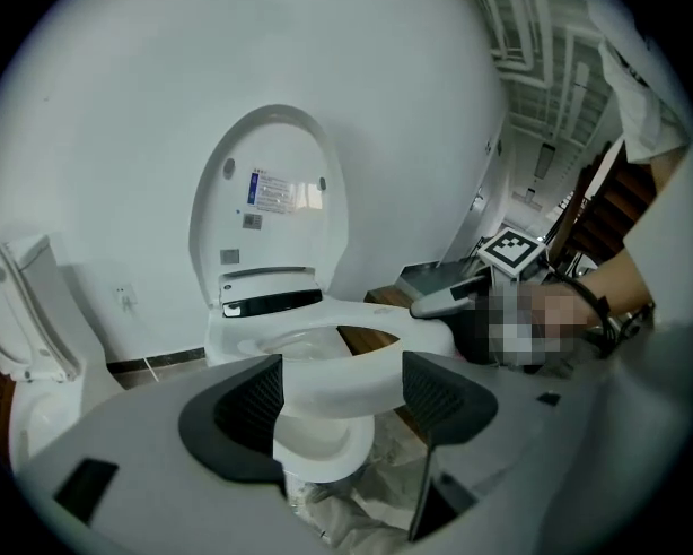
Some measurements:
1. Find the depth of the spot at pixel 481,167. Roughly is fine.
~133 cm
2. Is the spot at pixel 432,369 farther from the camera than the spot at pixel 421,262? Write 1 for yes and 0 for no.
0
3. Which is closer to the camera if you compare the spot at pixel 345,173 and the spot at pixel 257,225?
the spot at pixel 257,225
